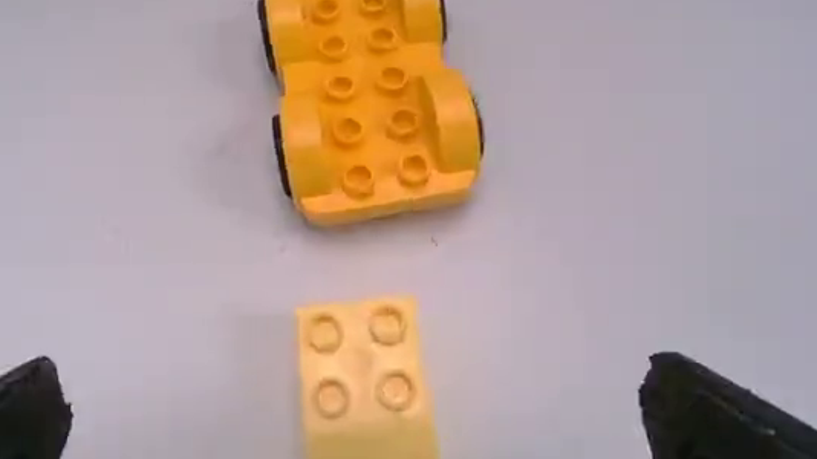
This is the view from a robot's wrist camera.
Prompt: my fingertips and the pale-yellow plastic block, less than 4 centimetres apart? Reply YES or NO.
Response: NO.

